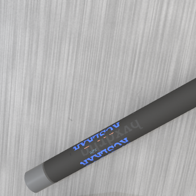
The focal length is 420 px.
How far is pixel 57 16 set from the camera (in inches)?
8.99

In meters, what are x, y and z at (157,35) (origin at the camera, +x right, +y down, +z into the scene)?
(0.032, -0.034, 0.227)

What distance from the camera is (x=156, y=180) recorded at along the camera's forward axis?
0.253 metres

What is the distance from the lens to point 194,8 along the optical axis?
0.220 metres

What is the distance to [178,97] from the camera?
0.731ft

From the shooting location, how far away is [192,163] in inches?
9.76

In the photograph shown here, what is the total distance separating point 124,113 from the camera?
24.2 centimetres

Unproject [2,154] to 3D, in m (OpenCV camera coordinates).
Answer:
(-0.058, 0.034, 0.257)

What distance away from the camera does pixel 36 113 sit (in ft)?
0.809

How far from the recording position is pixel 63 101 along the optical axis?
24.3cm

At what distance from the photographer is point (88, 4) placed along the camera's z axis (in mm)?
225
